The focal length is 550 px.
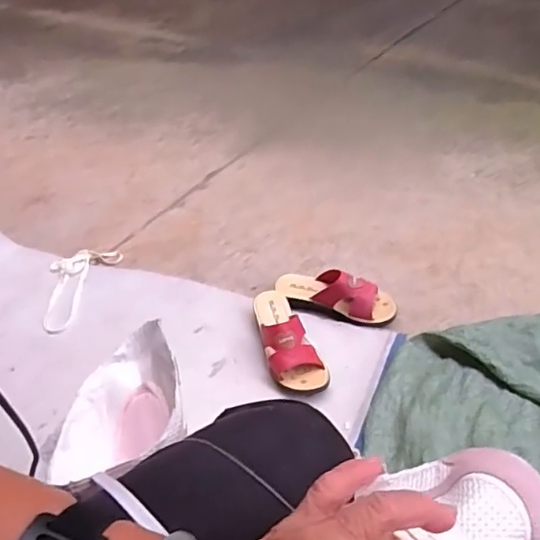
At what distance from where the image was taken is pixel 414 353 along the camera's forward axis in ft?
3.066

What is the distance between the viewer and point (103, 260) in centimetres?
122.5

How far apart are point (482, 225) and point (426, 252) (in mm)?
159

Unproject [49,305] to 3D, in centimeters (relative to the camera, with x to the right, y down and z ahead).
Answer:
(-45.5, 7.2, 113.2)

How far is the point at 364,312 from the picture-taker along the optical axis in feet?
3.279

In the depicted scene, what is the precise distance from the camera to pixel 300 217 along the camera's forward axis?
126.9 cm

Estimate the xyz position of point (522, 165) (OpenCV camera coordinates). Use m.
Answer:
(0.631, -0.261, 1.369)

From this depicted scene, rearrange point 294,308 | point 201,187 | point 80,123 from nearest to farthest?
point 294,308 → point 201,187 → point 80,123

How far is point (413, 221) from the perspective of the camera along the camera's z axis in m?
1.205

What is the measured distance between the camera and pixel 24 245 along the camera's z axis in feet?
4.353

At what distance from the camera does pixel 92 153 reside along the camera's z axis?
153.9 centimetres

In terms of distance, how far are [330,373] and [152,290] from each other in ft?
1.395

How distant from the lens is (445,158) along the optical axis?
1369 mm

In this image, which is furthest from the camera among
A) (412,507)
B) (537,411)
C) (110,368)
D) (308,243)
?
(308,243)

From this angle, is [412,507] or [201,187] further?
[201,187]

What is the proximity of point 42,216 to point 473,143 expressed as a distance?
3.720 feet

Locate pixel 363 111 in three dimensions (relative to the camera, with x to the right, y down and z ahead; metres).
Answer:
(0.295, -0.502, 1.731)

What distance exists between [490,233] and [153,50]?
1.650 m

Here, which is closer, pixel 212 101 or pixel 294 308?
pixel 294 308

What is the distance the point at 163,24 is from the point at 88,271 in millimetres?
1817

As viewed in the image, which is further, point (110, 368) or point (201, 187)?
point (201, 187)

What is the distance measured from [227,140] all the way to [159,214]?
1.295ft

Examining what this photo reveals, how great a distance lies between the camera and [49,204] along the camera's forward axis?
142.5 centimetres
